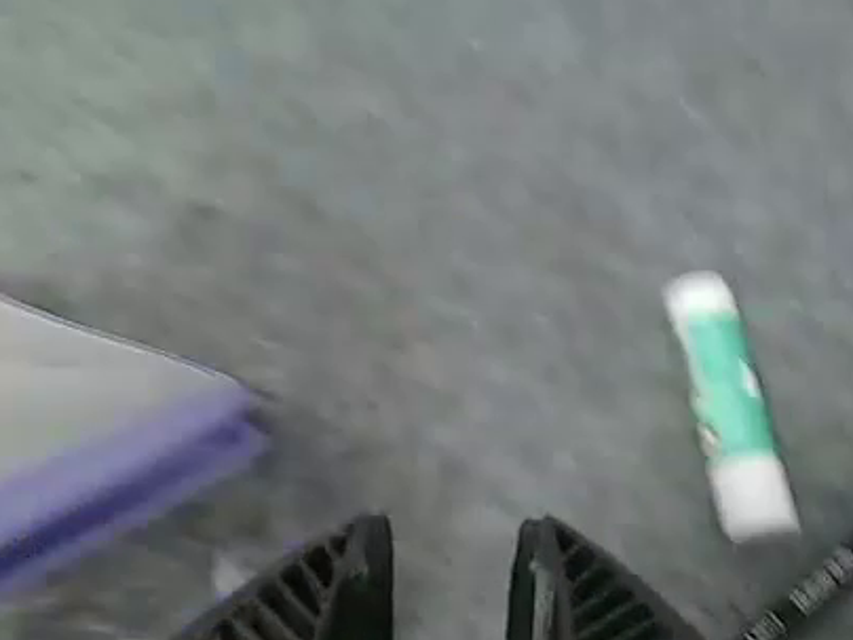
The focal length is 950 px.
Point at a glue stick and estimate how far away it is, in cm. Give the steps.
Location: (754, 503)
Edge pixels: (696, 415), (761, 397)
Size in pixels = sqrt((761 - 696)**2 + (415 - 397)**2) = 67 px
True size ~ 1.9 cm
Depth = focal length * true size / size in pixels = 950 * 1.9 / 67 = 26.9 cm
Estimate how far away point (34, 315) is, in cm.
29.1
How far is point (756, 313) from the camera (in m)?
0.315
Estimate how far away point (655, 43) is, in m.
0.366
